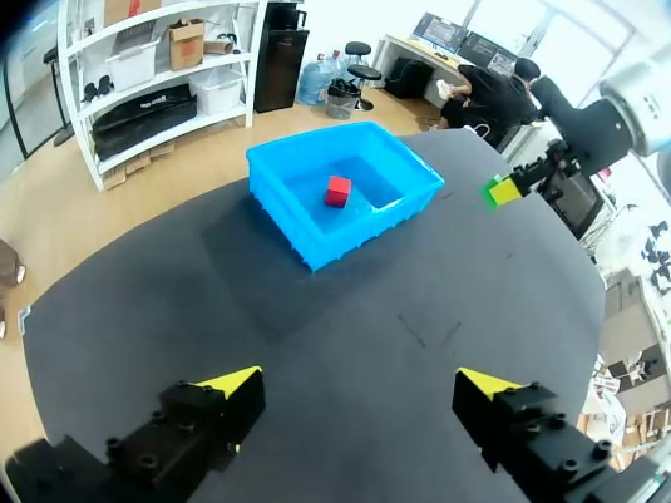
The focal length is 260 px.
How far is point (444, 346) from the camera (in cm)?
30.4
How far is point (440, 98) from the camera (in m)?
2.387
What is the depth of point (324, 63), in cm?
156.8
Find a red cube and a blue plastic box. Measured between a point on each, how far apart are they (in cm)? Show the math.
Red cube: at (340, 192), depth ≈ 33.3 cm
Blue plastic box: at (309, 238), depth ≈ 26.4 cm
Offset in the image plane ≈ 7.6 cm
Depth offset = 33.3 − 26.4 = 6.9 cm
Straight-line distance = √(offset in the image plane² + depth offset²) = √(7.6² + 6.9²) = 10.3 cm
